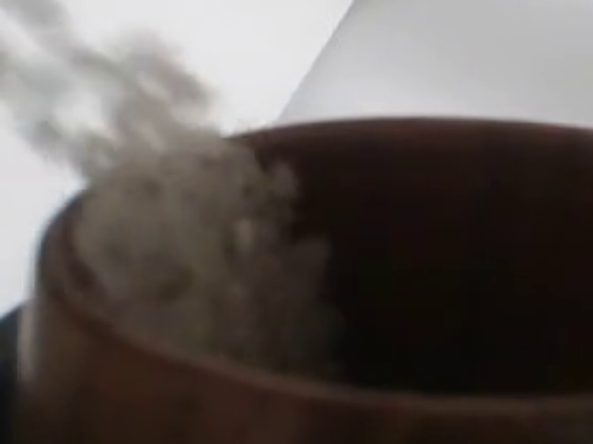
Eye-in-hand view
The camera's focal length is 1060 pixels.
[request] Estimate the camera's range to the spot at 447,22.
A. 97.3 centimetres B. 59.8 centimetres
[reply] B
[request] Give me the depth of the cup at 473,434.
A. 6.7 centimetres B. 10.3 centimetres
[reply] A
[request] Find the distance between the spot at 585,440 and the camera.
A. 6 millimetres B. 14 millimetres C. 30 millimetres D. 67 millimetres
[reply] D
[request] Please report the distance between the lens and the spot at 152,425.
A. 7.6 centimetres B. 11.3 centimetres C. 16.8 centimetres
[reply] A
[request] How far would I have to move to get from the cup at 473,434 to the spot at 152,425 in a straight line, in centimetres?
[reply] 2.3 centimetres
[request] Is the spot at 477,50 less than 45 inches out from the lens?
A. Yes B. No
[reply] A
